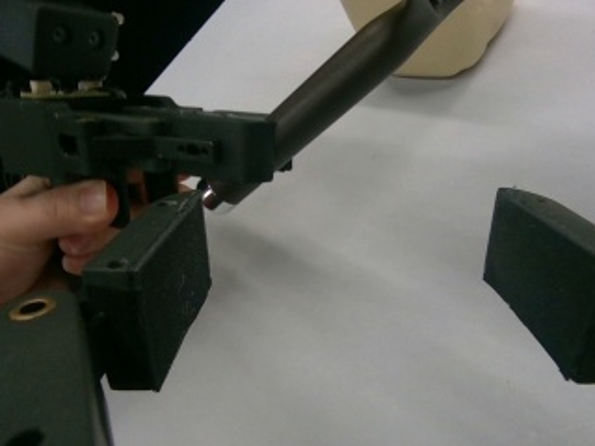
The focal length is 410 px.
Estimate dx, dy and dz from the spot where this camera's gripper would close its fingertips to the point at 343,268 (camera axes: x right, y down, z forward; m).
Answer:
(0.011, 0.019, 0.117)

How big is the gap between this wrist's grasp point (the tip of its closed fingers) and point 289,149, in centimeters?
5.9

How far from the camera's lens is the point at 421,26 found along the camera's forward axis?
0.408 feet

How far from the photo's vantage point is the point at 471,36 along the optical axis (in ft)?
0.771

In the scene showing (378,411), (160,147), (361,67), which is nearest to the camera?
(361,67)

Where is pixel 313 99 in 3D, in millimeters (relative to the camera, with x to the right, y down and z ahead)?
(6, -44, 144)

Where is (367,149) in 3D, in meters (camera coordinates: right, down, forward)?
(0.047, -0.050, 0.271)

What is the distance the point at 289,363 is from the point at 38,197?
142 millimetres

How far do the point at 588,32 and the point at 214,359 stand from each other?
292 mm

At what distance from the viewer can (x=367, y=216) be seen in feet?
0.788

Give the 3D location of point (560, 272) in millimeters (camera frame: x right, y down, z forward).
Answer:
(46, 9, 68)

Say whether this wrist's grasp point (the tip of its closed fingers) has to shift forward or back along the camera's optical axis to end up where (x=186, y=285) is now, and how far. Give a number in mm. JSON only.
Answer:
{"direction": "back", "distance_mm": 22}

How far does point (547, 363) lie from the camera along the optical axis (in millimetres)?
152

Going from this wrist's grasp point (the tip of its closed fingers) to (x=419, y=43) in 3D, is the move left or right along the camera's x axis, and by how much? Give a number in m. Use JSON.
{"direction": "right", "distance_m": 0.025}

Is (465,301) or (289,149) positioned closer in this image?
(289,149)

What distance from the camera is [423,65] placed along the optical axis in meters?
0.259

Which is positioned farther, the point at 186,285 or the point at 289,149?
the point at 289,149

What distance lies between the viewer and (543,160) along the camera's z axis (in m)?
0.199

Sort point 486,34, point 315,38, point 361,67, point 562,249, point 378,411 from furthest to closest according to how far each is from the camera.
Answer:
point 315,38 > point 486,34 > point 378,411 > point 361,67 > point 562,249

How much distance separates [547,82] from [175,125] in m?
0.205

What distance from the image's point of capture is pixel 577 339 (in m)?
0.066

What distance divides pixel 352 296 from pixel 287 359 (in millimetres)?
48

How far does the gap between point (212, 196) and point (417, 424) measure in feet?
0.419

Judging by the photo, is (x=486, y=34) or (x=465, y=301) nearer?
(x=465, y=301)

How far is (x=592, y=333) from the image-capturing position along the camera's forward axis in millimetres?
63

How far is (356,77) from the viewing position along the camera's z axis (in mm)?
135

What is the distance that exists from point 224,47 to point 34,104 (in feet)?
1.262
